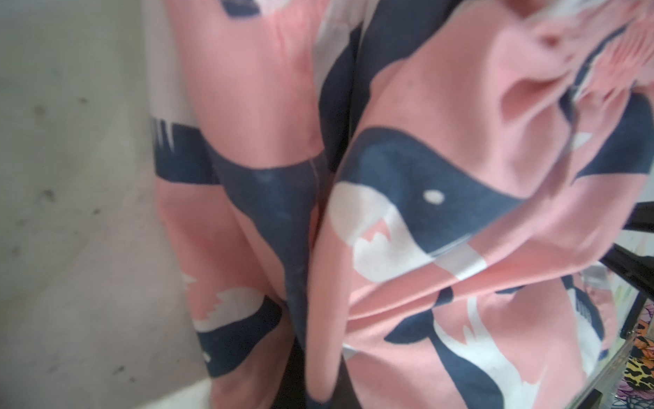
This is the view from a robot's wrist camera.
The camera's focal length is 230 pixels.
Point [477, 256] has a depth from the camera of 8.4 cm.
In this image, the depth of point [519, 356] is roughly 10.8 cm.
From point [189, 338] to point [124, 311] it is 2.2 cm.
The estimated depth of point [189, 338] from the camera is 7.9 cm.
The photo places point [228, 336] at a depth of 7.8 cm.
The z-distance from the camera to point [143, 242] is 6.6 cm.
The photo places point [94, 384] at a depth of 6.8 cm.
